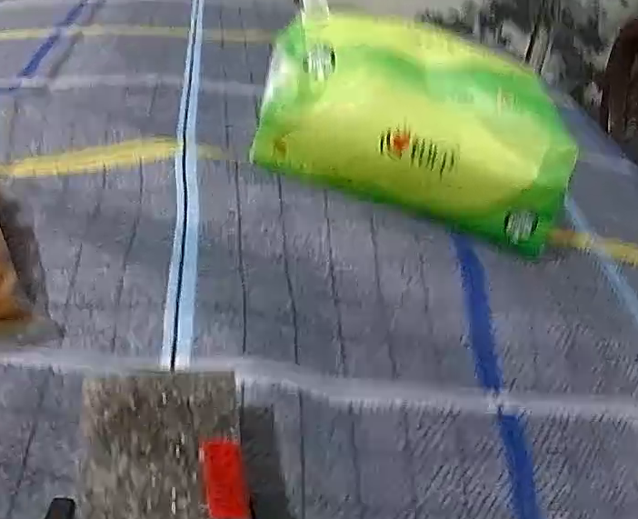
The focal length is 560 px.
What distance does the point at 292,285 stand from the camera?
18.8 centimetres

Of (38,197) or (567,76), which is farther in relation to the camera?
(567,76)

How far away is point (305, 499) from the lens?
5.14 inches

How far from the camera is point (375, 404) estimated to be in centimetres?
15.9

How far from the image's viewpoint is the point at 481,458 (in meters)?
0.152

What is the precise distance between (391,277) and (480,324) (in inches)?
1.41

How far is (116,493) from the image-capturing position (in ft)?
0.309

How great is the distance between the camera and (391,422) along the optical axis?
155 millimetres

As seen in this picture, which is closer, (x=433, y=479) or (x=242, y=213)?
(x=433, y=479)

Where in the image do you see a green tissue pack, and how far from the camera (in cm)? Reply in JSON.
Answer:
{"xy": [415, 139], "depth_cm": 21.6}

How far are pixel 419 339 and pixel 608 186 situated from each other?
24.2cm

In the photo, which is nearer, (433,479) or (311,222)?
(433,479)

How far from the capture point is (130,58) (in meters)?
0.336

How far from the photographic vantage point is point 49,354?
14.5 centimetres

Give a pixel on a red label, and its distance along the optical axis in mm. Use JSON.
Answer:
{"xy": [225, 481], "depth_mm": 102}

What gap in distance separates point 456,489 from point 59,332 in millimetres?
124

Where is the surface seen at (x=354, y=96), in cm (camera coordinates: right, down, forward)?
(1.7, -6.5, 21.8)

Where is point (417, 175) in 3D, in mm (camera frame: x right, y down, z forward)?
(40, -34, 221)

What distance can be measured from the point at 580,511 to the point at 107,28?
0.418 meters
